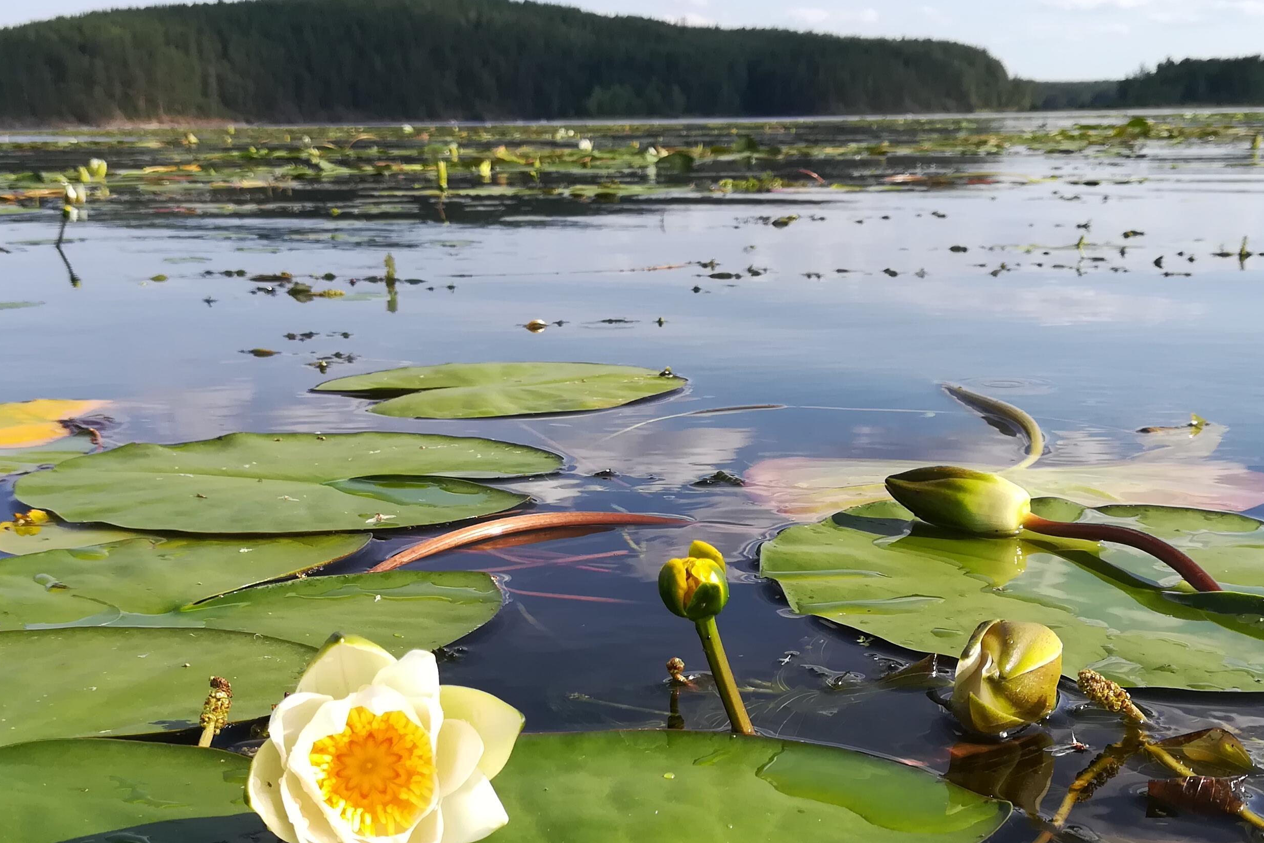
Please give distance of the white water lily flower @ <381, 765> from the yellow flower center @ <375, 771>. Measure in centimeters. about 0.2cm
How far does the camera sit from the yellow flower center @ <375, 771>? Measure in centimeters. about 37.7cm
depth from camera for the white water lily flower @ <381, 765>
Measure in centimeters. about 37.7cm
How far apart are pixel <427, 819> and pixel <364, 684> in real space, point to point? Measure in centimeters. about 3.9cm
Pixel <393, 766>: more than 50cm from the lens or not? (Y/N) N
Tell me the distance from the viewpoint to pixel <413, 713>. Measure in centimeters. about 37.9cm
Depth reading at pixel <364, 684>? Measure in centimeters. about 38.2cm
